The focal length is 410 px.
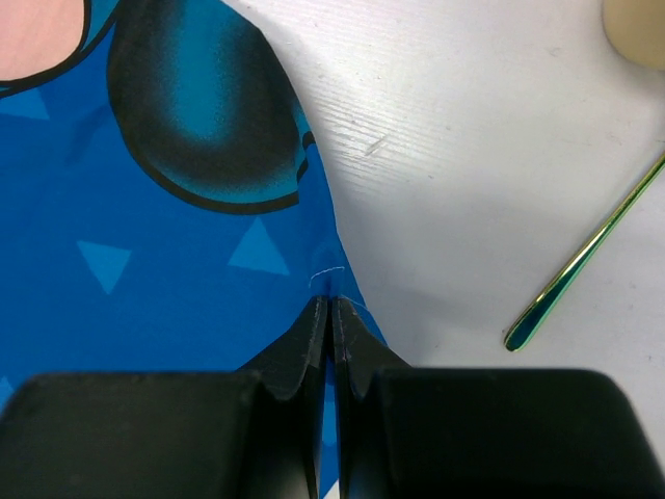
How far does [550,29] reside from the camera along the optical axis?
194mm

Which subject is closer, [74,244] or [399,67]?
[399,67]

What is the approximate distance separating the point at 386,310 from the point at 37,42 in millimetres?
238

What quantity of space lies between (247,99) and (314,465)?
182 mm

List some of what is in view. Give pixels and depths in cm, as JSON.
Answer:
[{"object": "slim gold-green utensil", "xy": [582, 260], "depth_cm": 20.8}]

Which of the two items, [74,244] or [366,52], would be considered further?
[74,244]

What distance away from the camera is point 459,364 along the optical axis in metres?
0.223

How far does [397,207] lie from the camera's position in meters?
0.214

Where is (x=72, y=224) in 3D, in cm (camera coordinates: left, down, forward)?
(14.3, -1.3, 22.6)

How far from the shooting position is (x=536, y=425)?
1.21 inches

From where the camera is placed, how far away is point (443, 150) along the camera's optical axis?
0.208 meters

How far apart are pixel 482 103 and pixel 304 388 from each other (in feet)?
0.600

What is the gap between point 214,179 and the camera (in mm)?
213

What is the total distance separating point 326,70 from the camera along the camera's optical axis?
0.681 feet

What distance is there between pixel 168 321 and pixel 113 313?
0.110 ft

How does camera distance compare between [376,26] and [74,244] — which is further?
[74,244]

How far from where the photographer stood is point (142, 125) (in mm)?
213

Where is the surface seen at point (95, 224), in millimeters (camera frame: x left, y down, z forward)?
(129, -13, 224)
